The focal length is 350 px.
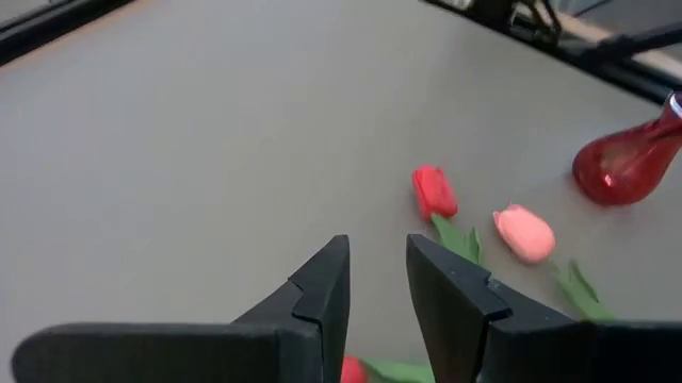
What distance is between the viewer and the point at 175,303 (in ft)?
0.69

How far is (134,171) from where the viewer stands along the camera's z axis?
0.26 meters

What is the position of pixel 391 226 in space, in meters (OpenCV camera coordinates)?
(0.037, 0.024, 0.268)

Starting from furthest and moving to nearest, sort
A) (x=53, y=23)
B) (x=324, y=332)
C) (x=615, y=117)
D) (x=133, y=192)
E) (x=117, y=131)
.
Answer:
(x=615, y=117) > (x=53, y=23) > (x=117, y=131) > (x=133, y=192) > (x=324, y=332)

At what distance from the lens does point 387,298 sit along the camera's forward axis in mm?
236

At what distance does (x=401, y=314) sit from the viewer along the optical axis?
232mm

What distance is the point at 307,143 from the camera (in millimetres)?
298

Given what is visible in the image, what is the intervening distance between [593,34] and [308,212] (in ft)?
1.68

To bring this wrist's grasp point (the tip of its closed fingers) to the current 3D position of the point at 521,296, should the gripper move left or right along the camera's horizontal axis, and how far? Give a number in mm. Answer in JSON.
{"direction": "right", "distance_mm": 24}

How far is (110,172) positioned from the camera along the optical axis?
251 mm

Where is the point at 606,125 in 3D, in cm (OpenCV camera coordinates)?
(30.0, -8.0, 39.0)

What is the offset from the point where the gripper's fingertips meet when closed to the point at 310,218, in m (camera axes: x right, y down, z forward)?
(-0.035, -0.001, 0.149)

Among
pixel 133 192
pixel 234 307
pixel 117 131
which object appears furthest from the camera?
pixel 117 131

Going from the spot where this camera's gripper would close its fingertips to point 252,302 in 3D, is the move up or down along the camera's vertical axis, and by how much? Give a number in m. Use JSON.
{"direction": "down", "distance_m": 0.049}

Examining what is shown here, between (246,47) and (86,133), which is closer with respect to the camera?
(86,133)

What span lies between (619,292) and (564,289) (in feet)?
0.19

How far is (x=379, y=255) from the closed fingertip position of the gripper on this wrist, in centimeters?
14.6

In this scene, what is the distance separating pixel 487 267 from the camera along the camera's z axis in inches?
10.36

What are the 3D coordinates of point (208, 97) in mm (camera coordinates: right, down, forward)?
(-122, -88, 308)

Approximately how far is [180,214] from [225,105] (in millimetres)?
113

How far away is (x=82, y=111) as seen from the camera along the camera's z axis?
27.7 cm

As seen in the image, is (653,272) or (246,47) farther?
(246,47)

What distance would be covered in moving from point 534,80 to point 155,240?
0.43 m

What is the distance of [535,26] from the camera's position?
0.46 m

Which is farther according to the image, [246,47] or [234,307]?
[246,47]

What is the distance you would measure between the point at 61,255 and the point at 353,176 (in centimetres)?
20.6

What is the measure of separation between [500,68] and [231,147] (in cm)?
32.9
